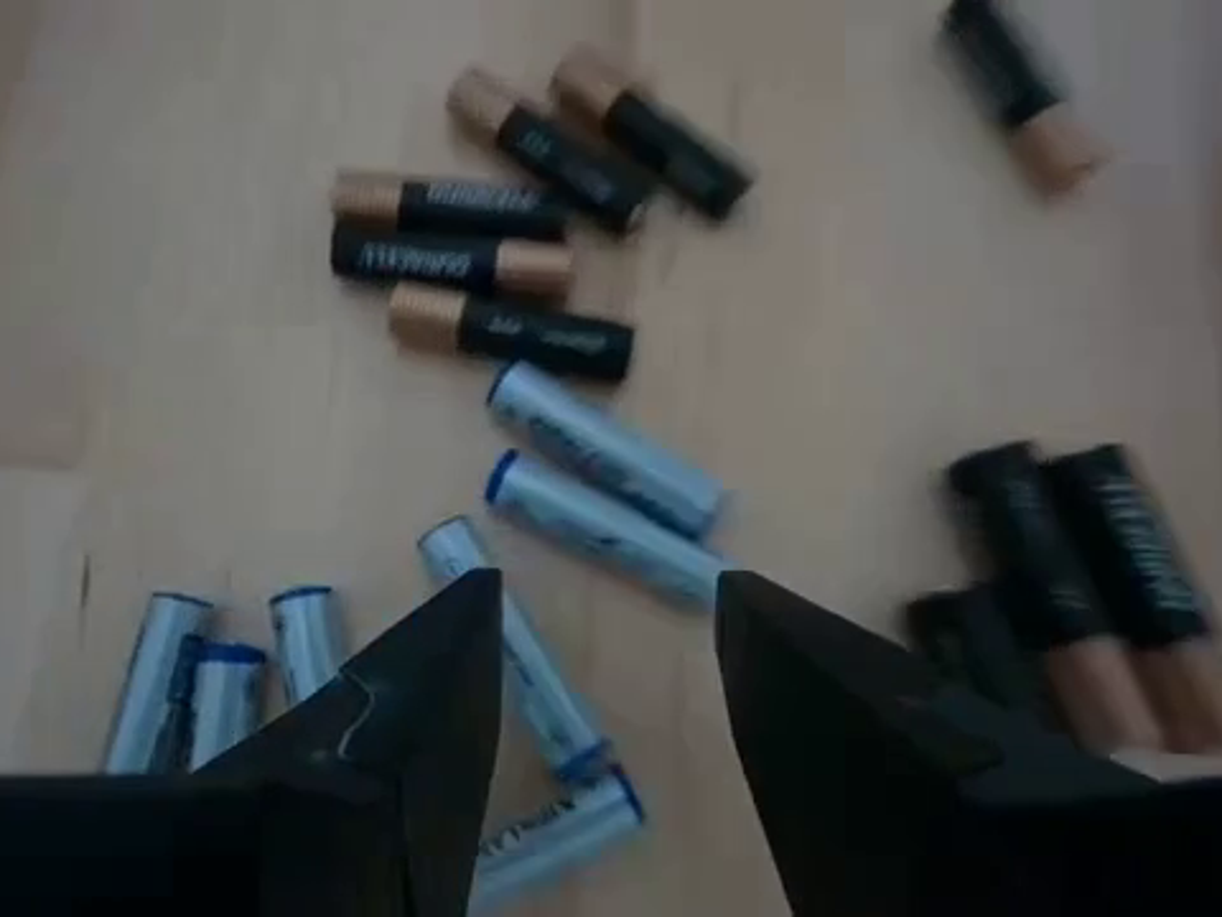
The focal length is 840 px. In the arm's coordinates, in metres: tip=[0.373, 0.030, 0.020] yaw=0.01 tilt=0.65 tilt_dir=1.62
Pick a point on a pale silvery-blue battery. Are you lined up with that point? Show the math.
Pale silvery-blue battery: at (533, 495)
Spot straight below the gripper: (594, 628)
Offset right in the image ≈ -0.010 m
Offset up in the image ≈ 0.020 m
Image right, in the arm's axes = (cos(yaw), sin(yaw)) = (cos(0.01), sin(0.01)) = (1.000, 0.010)
Image up, in the arm's axes = (-sin(yaw), cos(yaw)) = (-0.010, 1.000)
Move = offset right × image right + offset up × image up = -0.010 × (1.000, 0.010) + 0.020 × (-0.010, 1.000) = (-0.010, 0.020) m
New position = tip + move = (0.373, 0.030) + (-0.010, 0.020) = (0.363, 0.050) m
Length of the move = √((-0.010)² + 0.020²) = 0.022 m
Lined up (within 0.02 m)? 0.022 ≥ 0.02, so no
